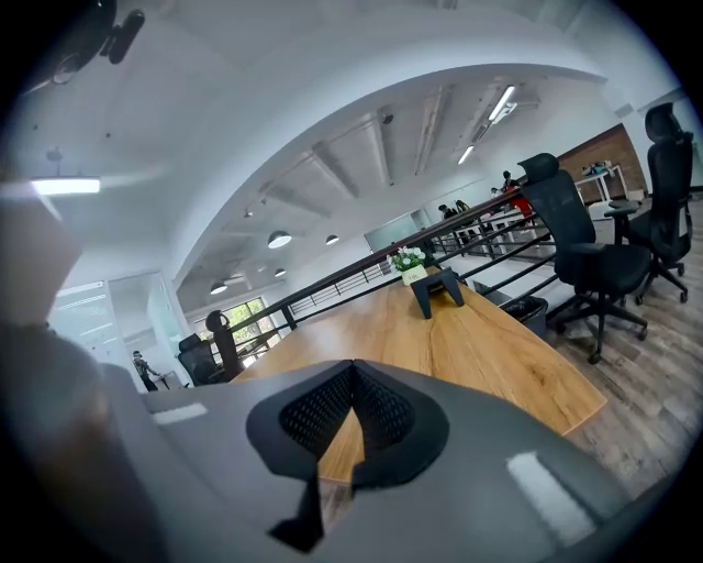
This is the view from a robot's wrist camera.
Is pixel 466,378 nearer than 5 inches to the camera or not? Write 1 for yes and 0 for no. 0
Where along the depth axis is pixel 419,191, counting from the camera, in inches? Looks like 198.5 inches.
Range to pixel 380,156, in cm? Around 362.0 centimeters.
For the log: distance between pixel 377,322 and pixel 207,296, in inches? Around 234.3 inches.
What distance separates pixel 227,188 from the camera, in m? Roughly 1.293 meters.
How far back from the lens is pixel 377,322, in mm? 569 millimeters.
